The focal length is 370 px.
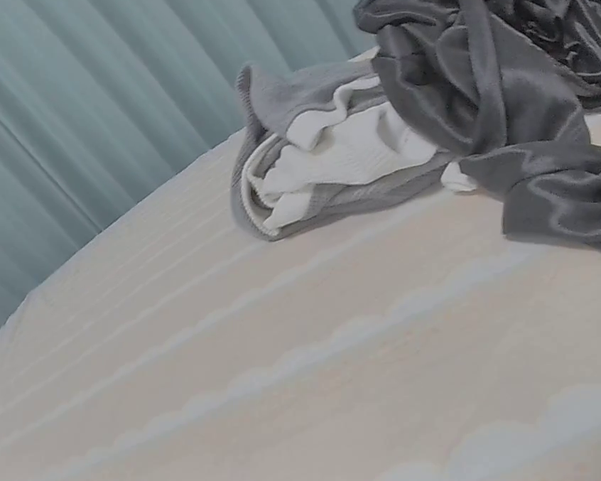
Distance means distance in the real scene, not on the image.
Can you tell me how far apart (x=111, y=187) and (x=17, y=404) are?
3.987ft

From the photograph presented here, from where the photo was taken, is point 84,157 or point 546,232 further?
point 84,157

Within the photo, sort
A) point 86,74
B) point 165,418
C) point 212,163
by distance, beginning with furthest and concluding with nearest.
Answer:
point 86,74 → point 212,163 → point 165,418

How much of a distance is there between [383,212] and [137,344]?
0.685 feet

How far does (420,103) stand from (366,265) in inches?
3.67

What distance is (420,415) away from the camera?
11.1cm

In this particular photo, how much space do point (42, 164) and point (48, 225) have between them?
272 mm

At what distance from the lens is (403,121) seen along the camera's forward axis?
0.220 m

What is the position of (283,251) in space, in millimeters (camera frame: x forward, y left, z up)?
(264, 12, -7)

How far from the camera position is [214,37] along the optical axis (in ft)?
4.094

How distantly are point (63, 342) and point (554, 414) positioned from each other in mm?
496

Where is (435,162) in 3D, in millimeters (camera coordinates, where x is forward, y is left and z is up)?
(216, -77, 46)

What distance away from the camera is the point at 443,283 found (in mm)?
159

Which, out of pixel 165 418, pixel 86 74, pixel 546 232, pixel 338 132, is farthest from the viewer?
pixel 86 74

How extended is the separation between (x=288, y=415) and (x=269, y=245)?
16.2 cm

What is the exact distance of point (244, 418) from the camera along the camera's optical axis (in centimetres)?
14.6

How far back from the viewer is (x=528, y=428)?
0.091 m

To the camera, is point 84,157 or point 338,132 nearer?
point 338,132

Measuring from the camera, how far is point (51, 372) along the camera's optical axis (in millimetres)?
337

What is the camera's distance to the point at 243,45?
1.272 metres

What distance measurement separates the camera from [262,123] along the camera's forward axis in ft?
0.985

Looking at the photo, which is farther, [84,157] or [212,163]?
[84,157]

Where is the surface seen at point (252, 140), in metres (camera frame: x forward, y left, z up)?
(0.309, 0.037, 0.083)
